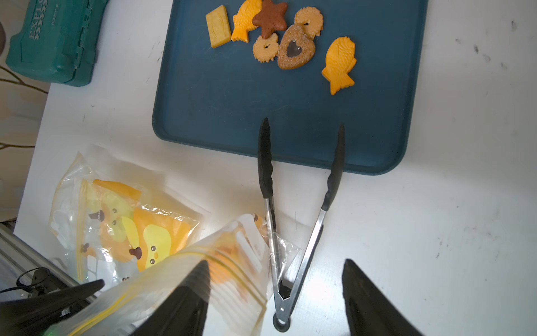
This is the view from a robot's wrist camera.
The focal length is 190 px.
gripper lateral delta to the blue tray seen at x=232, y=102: Left 6.2 centimeters
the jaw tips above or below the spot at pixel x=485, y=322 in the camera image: Above
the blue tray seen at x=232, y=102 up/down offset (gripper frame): Up 4.0 centimeters
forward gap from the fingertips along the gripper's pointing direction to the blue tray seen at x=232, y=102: 23.2 centimeters
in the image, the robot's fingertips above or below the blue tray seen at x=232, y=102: Below
